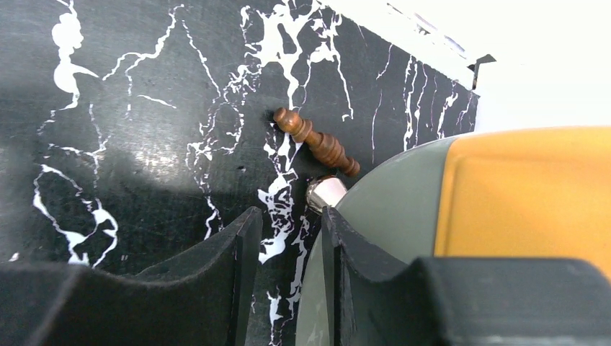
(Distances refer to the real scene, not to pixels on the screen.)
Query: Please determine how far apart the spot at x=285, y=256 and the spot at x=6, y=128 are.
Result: Around 5.5 in
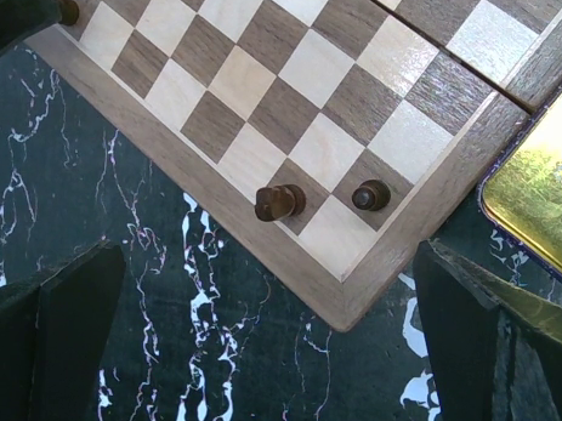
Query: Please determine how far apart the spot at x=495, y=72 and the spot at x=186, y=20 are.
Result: Around 6.6 in
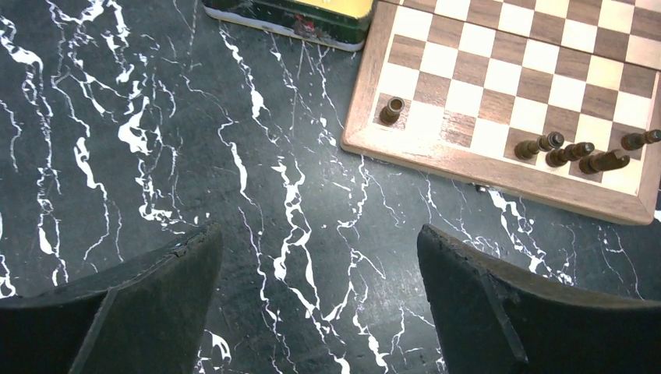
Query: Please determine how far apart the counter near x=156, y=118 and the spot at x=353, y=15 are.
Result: Around 8.3 in
